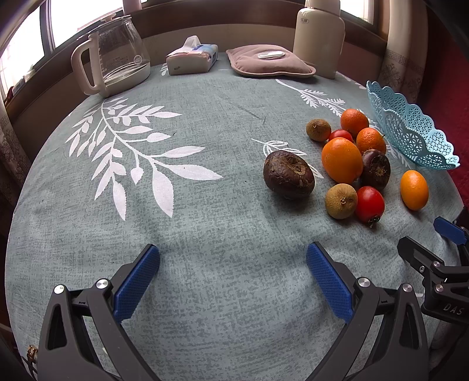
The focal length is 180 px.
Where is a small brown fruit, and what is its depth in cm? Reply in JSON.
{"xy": [341, 200], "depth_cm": 11.3}
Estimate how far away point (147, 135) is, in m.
0.188
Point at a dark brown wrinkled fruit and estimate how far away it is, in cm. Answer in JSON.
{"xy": [289, 175], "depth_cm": 12.0}
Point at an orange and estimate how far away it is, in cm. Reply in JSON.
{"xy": [341, 156], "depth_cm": 12.7}
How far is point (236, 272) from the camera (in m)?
0.103
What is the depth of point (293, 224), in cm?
12.2
